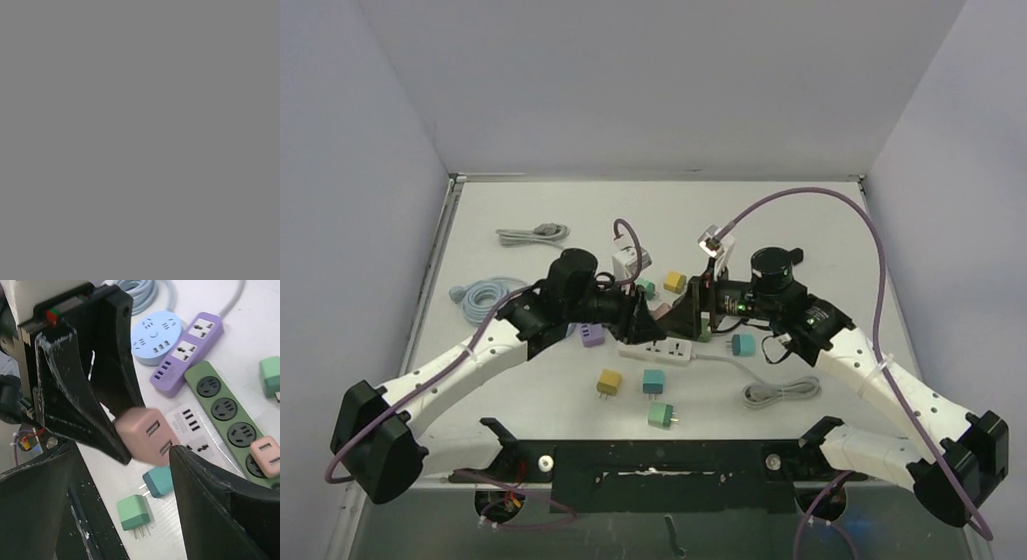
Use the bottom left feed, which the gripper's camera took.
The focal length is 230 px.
Query: How far is the purple strip at (190, 346) from the end effector fingertips?
A. 0.601m
B. 0.307m
Result: B. 0.307m
Query: Is the held pink plug at (145, 434) within a radius of 0.009m around the gripper fingertips?
A. No
B. Yes
Result: A. No
Query: do i go right to grab the round blue socket at (156, 332)?
A. No
B. Yes
Result: B. Yes
Query: depth of the round blue socket at (156, 332)
A. 0.441m
B. 0.890m
Result: A. 0.441m
